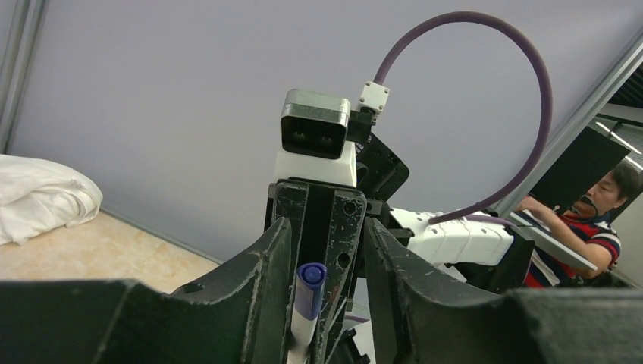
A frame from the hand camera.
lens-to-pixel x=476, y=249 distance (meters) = 0.42
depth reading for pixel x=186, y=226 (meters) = 0.77
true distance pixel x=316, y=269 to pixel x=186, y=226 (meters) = 0.71
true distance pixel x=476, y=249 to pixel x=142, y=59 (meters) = 0.68
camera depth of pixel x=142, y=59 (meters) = 0.64
